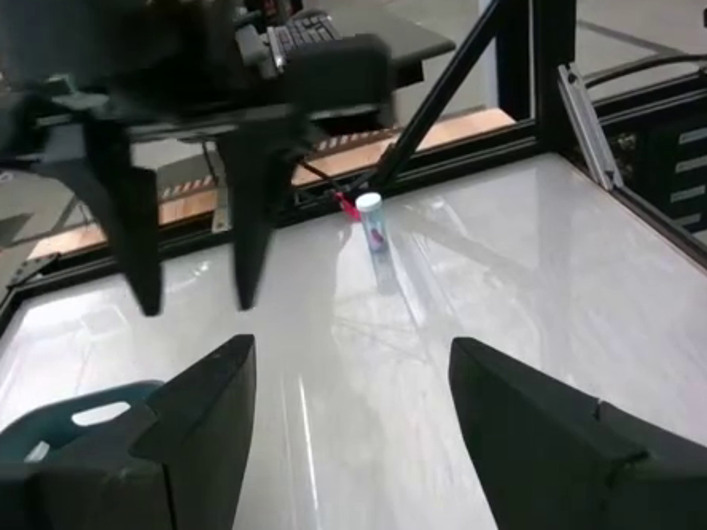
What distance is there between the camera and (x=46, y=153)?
20.2 cm

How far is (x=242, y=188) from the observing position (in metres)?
0.204

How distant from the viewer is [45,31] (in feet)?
0.479

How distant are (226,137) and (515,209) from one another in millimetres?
445

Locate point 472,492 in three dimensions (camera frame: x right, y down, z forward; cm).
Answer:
(7.5, 14.5, 33.4)

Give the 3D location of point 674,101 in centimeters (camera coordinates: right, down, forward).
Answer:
(37.9, -19.5, 64.4)

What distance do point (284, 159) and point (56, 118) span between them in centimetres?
9.7

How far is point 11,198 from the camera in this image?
333.6 centimetres

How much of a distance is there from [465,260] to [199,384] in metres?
0.466

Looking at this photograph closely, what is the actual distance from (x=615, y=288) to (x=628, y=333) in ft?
0.172

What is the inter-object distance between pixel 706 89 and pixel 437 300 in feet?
1.466

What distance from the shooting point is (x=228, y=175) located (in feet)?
0.662

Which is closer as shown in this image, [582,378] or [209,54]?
[209,54]

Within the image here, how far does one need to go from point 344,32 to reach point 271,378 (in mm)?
851

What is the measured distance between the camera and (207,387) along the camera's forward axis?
0.255 ft

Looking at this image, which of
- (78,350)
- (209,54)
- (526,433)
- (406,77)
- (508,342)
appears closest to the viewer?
(526,433)

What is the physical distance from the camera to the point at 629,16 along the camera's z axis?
3.435 metres

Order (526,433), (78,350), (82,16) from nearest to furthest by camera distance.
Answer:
(526,433) → (82,16) → (78,350)

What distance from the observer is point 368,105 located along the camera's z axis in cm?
18.5

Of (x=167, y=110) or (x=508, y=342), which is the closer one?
(x=167, y=110)

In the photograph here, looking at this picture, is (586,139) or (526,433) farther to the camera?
(586,139)

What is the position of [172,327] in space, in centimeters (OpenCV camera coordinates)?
(-19.4, 6.6, 53.5)

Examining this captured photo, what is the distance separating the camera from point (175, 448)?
6.0 centimetres
